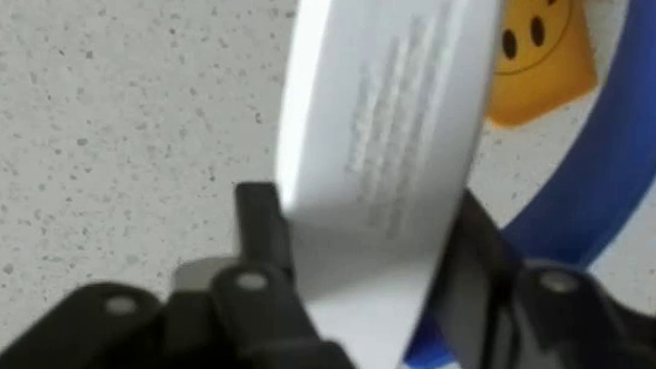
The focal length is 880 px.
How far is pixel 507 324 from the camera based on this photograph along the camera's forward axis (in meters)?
0.14

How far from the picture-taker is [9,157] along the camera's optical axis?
331mm

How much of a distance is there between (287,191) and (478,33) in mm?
40

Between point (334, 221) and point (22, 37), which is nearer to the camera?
point (334, 221)

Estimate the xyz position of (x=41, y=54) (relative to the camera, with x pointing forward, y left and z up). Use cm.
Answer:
(32.0, 10.8, 4.9)

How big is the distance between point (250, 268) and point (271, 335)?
1.9 cm

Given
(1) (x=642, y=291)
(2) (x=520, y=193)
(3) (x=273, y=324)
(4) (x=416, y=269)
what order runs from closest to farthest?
(3) (x=273, y=324) < (4) (x=416, y=269) < (2) (x=520, y=193) < (1) (x=642, y=291)

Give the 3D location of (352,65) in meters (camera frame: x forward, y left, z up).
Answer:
(0.138, -0.004, 0.018)

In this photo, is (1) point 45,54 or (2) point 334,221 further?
(1) point 45,54

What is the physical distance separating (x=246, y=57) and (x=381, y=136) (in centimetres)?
21.2

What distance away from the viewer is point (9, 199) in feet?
1.11

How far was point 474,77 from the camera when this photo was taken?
0.14 m

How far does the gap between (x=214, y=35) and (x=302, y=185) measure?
20.5 centimetres

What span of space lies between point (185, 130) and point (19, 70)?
0.07 meters

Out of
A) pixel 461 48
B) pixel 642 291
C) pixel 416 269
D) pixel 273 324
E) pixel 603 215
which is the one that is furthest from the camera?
pixel 642 291

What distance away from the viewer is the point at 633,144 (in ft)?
0.58

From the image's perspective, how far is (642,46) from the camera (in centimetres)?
17.6

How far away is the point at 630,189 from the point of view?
18.0 cm

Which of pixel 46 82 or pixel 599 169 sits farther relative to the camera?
pixel 46 82

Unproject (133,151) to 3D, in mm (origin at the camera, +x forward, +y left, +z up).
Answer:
(348, 78, 13)

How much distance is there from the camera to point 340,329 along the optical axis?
167mm

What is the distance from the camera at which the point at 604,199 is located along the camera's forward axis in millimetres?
181
